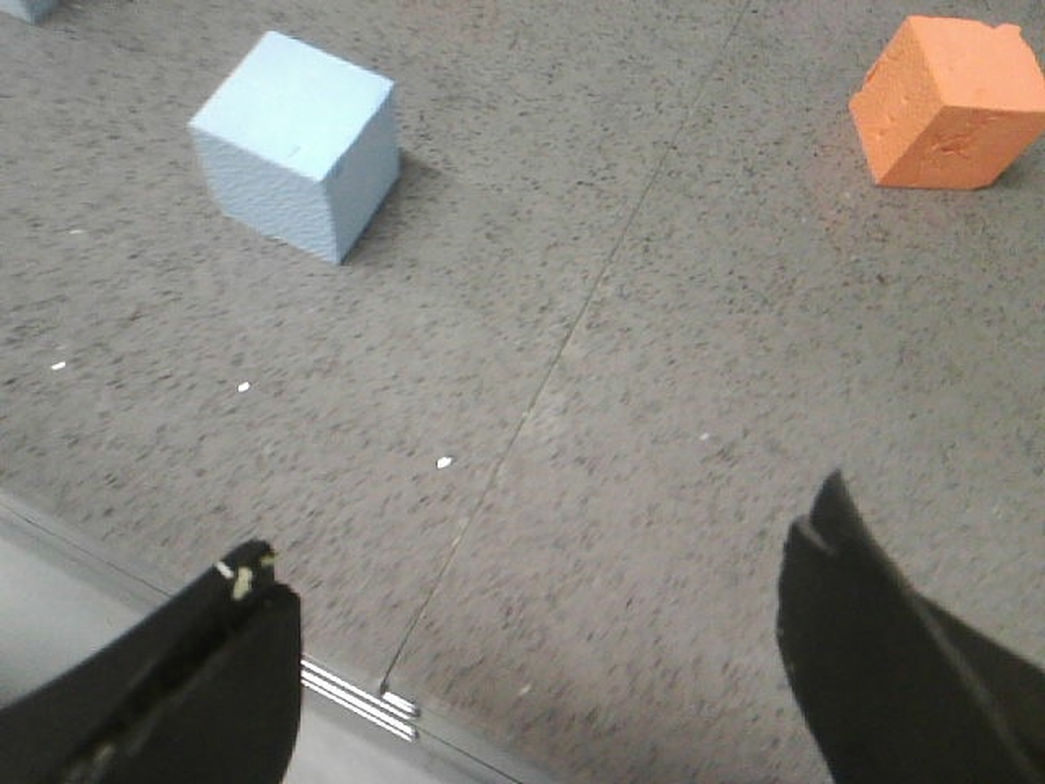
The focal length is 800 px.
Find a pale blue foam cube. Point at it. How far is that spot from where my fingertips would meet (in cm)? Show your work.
Where the fingertips would meet: pixel (538, 593), depth ≈ 11.7 cm
Pale blue foam cube: pixel (296, 134), depth ≈ 31.7 cm
Ahead = object depth - fingertip depth = 31.7 - 11.7 = 20.0 cm
Right of the fingertips ≈ -9.0 cm
Down from the fingertips ≈ -12.5 cm
Total distance = √(ahead² + right² + down²) = √(20.0² + (-9.0)² + (-12.5)²) = 25.2 cm
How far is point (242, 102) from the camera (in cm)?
32.2
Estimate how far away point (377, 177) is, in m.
0.362
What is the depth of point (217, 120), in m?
0.316
